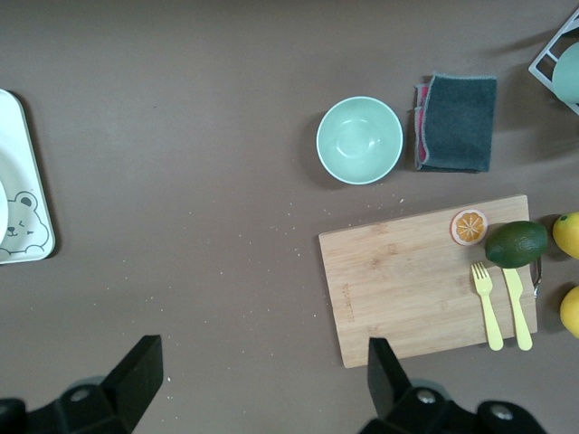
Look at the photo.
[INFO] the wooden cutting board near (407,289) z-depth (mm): 567
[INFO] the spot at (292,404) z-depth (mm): 624
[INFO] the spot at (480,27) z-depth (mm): 509
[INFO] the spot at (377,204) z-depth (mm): 556
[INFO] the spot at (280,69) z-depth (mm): 521
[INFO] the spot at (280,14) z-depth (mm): 507
